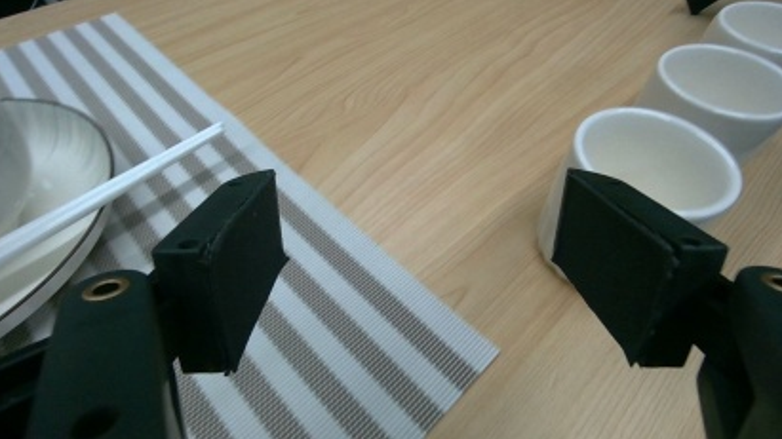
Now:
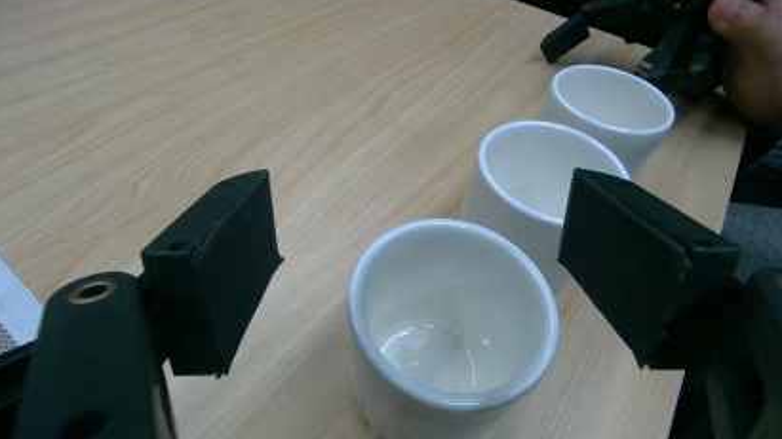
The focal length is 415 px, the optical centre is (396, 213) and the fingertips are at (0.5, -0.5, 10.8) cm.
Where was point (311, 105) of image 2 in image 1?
[471, 47]
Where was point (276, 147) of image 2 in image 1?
[448, 78]
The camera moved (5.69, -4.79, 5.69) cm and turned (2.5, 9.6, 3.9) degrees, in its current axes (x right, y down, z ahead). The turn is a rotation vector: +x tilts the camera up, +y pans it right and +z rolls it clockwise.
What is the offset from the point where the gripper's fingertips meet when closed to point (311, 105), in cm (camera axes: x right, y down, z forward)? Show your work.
Match in image 1: (471, 47)
Lens distortion: small
Corrected for the turn = (471, 47) rotated by (-2.5, -9.6, -3.9) degrees = (390, 68)
Disparity in x = 390 - 311 = 79 px
Pixels from centre = 390 - 396 = -6 px
Depth = (focal length · move right - pixels from centre · move ahead) / disparity = (415 · 5.69 - (-6) · 5.69) / 79 = (2361.35 - (-34.14)) / 79 = 2395.49 / 79 = 30.3 cm
Right of the camera = (x - centre x) · depth / focal length = (311 - 396) · 30.3 / 415 = -6.2 cm
Down from the camera = (y - centre y) · depth / focal length = (105 - 213) · 30.3 / 415 = -7.9 cm
Offset = (right, down, depth) - fingertips = (-6.2, -7.9, 30.3) - (0.5, -0.5, 10.8) = (-6.7, -7.4, 19.5) cm
Between the fingers? no
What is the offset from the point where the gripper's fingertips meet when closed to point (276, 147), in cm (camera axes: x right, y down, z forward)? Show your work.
Match in image 1: (448, 78)
Lens distortion: small
Corrected for the turn = (448, 78) rotated by (-2.5, -9.6, -3.9) degrees = (369, 98)
Disparity in x = 369 - 276 = 93 px
Pixels from centre = 369 - 396 = -27 px
Depth = (focal length · move right - pixels from centre · move ahead) / disparity = (415 · 5.69 - (-27) · 5.69) / 93 = (2361.35 - (-153.63)) / 93 = 2514.98 / 93 = 27.0 cm
Right of the camera = (x - centre x) · depth / focal length = (276 - 396) · 27.0 / 415 = -7.8 cm
Down from the camera = (y - centre y) · depth / focal length = (147 - 213) · 27.0 / 415 = -4.3 cm
Offset = (right, down, depth) - fingertips = (-7.8, -4.3, 27.0) - (0.5, -0.5, 10.8) = (-8.3, -3.8, 16.2) cm
Between the fingers? no
